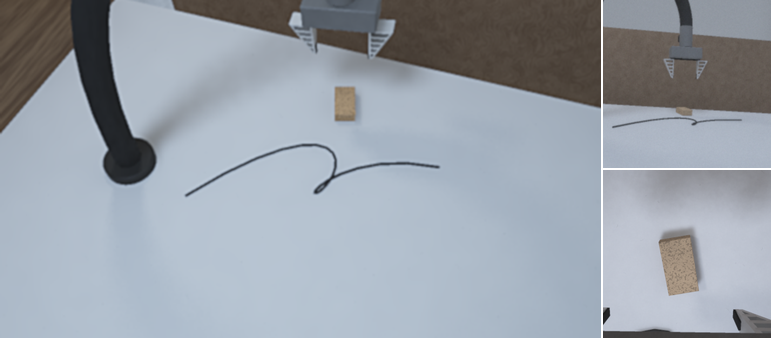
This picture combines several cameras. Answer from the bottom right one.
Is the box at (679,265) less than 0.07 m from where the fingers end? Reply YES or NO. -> NO
